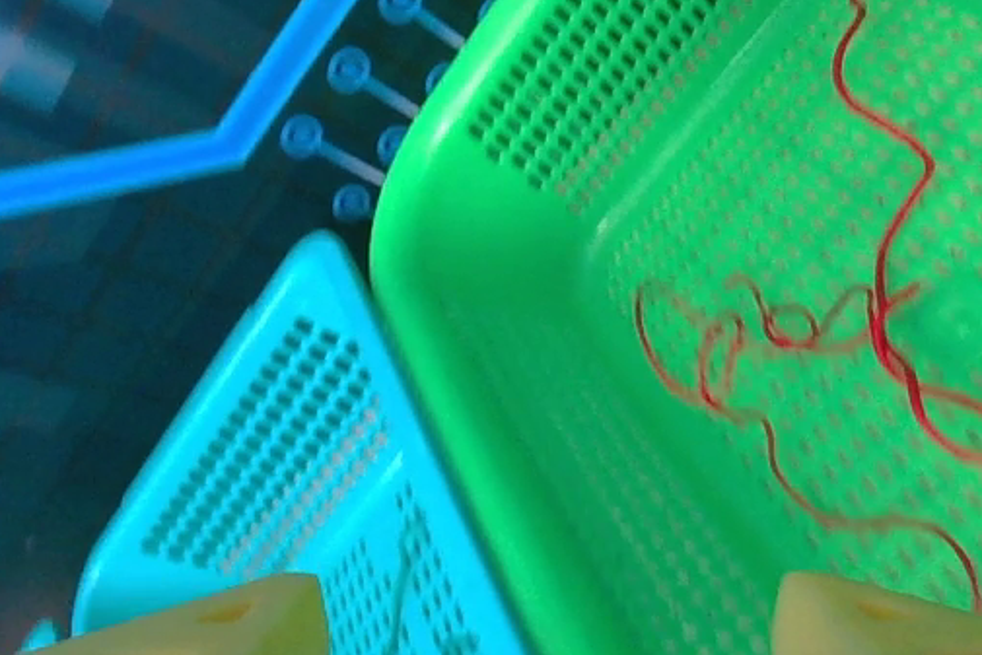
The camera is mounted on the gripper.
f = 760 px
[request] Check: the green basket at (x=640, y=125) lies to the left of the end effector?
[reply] No
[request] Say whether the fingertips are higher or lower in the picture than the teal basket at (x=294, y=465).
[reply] The fingertips are lower in the picture.
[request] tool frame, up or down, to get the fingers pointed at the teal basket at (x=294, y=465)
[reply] Go down.
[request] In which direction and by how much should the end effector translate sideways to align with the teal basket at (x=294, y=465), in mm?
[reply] From here, 130 millimeters left.
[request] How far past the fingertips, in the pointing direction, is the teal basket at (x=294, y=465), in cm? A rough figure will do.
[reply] 26 centimeters from the fingertips.
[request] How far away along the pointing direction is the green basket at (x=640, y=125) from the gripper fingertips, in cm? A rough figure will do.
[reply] 28 centimeters.
